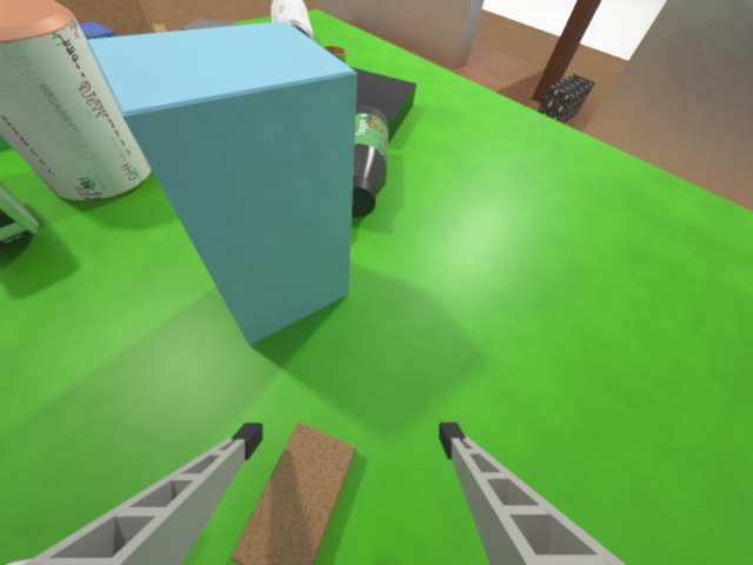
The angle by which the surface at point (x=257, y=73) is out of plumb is 90°.
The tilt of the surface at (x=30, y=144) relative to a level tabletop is 90°.
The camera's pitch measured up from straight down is 36°.
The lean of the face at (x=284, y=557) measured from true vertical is 90°.
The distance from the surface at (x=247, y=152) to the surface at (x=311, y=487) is 14.2 cm.
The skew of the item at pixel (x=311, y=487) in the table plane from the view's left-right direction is 69°.
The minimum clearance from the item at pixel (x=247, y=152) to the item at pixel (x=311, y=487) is 5.8 cm.
